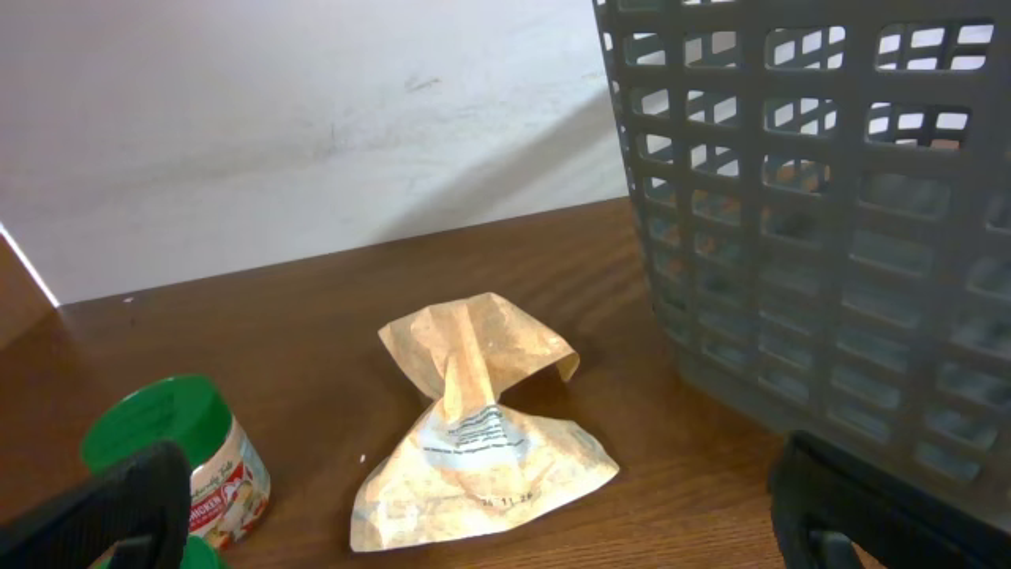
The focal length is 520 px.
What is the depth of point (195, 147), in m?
0.56
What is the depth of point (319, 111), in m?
0.55
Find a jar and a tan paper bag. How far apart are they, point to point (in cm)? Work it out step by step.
Jar: pixel (177, 410), depth ≈ 27.5 cm
Tan paper bag: pixel (490, 465), depth ≈ 26.0 cm
Gap in the image plane ≈ 17.1 cm
Depth gap = 27.5 - 26.0 = 1.5 cm
Straight-line distance = √(gap in the image plane² + depth gap²) = √(17.1² + 1.5²) = 17.2 cm
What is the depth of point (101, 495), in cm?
7.2
